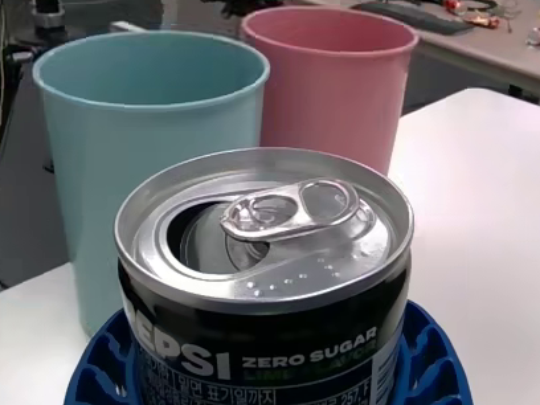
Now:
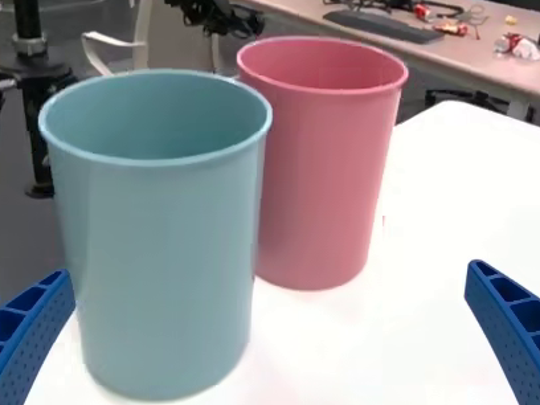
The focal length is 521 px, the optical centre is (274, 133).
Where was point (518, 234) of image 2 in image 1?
[536, 217]
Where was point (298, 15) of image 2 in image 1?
[325, 6]
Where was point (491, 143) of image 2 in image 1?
[515, 129]
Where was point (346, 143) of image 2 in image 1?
[350, 107]
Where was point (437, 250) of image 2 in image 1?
[449, 230]
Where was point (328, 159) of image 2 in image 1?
[332, 123]
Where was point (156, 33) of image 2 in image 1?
[183, 23]
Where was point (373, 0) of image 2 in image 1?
out of view
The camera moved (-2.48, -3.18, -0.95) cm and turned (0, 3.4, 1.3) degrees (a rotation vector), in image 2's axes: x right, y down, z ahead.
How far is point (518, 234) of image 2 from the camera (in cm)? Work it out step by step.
In image 1: (536, 217)
Lens distortion: small
With the camera's turn undone = (536, 217) rotated by (0, -3.4, -1.3) degrees = (500, 209)
Shift in y = 209 - 234 = -25 px
Pixels from centre = 209 - 133 = 76 px
Depth = (focal length * move down - pixels from centre * move ahead) / shift = (521 * (-3.18) - 76 * (-0.95)) / (-25) = (-1656.78 - (-72.2)) / (-25) = -1584.58 / (-25) = 63.4 cm
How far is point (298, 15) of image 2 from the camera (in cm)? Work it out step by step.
In image 1: (325, 6)
Lens distortion: small
With the camera's turn undone = (325, 6) rotated by (0, -3.4, -1.3) degrees = (291, 6)
Shift in y = 6 - 15 = -9 px, too small to triangulate
Depth by eye ~ 202.2 cm
